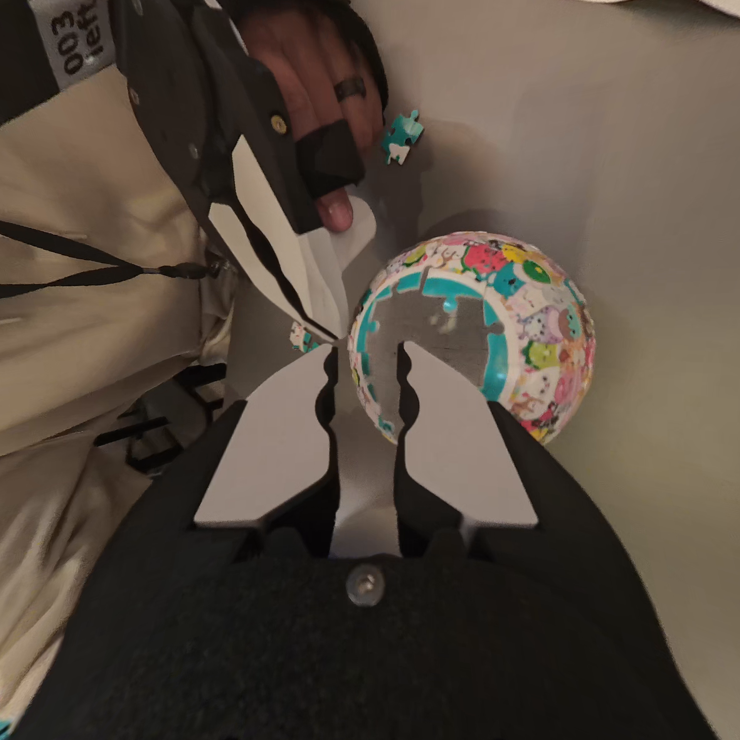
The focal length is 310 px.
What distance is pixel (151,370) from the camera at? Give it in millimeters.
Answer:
Close to 441 millimeters.
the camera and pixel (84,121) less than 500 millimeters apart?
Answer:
yes
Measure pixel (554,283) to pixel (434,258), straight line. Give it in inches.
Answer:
2.0 inches or so.
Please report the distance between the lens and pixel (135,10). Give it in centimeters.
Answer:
11.1 centimeters, roughly.
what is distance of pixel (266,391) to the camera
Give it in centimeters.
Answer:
9.7 centimeters from the camera.
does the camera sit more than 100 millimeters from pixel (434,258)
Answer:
yes
